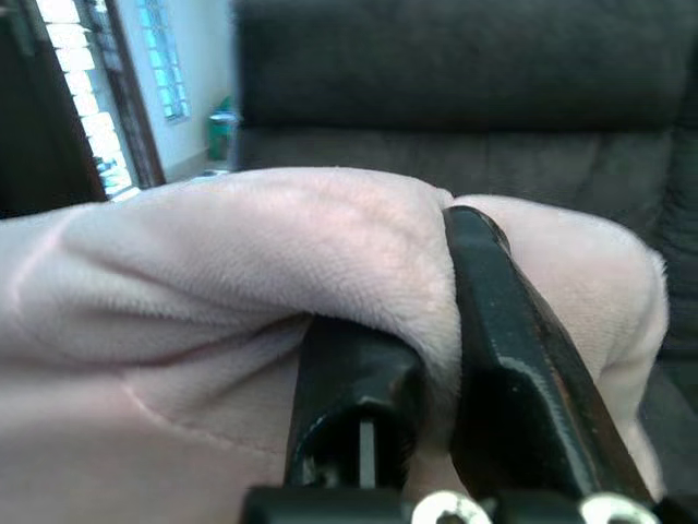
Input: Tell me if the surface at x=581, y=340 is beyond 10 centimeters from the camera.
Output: nope
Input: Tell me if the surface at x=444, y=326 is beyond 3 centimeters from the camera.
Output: yep
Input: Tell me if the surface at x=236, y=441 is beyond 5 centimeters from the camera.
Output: yep
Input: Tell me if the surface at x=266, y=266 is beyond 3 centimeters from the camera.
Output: yep
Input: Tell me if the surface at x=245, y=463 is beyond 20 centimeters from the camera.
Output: nope
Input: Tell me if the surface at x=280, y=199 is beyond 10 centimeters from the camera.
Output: nope
